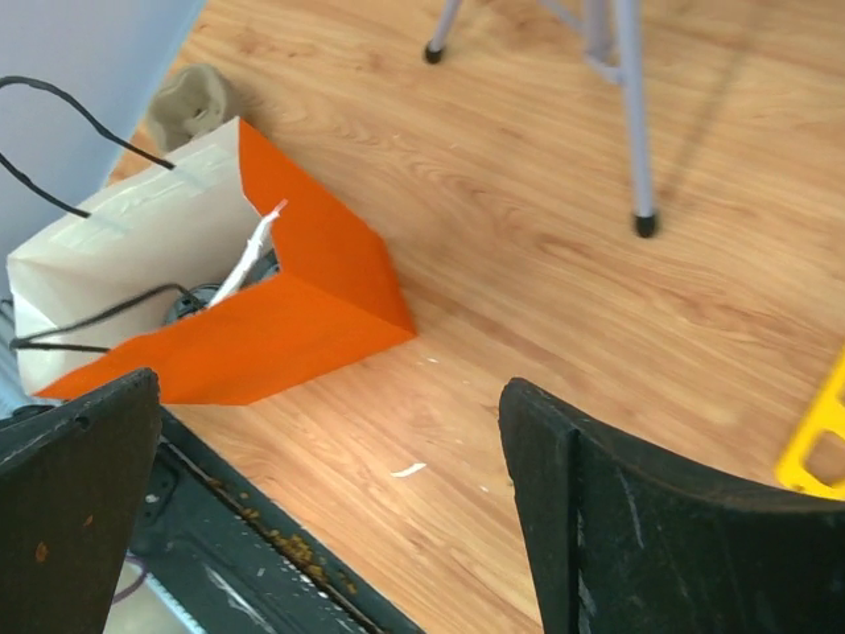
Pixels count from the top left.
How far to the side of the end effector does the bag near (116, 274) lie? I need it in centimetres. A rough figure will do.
19 cm left
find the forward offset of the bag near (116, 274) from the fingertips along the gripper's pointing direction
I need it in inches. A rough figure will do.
10 in
